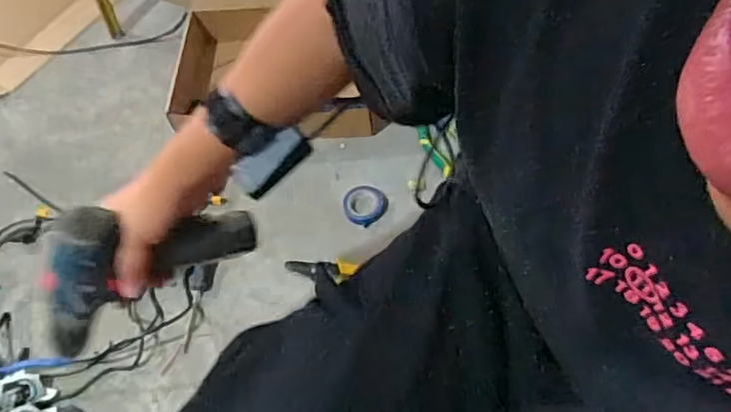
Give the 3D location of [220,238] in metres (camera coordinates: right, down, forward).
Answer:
(-0.144, 0.032, 0.613)

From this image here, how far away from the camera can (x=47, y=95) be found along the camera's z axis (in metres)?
1.218

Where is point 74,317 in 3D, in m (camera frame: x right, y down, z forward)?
(-0.269, 0.103, 0.573)

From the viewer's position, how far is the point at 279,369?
499 millimetres

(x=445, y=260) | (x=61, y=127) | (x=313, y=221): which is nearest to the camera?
(x=445, y=260)

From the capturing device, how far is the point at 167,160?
21.76 inches

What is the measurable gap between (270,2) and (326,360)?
115.2 centimetres

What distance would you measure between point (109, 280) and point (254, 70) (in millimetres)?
235

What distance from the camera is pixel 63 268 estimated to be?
21.00 inches

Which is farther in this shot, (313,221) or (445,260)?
(313,221)

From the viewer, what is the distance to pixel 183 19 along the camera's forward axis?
1.261 metres

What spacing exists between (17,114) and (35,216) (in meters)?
0.280

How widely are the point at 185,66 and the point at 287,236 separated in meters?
0.414

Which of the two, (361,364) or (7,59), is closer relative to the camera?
(361,364)

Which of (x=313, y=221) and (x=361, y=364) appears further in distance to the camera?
(x=313, y=221)

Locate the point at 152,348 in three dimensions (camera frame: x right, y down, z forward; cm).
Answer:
(-32.0, 21.4, 93.0)

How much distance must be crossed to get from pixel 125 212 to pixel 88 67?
2.795 ft

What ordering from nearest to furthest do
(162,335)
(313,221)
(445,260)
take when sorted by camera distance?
(445,260) → (162,335) → (313,221)

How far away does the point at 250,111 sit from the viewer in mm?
548

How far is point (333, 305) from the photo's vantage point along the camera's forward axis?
0.527 m

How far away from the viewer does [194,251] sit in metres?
0.605

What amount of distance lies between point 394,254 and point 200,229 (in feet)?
0.683

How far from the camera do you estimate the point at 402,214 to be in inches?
40.30
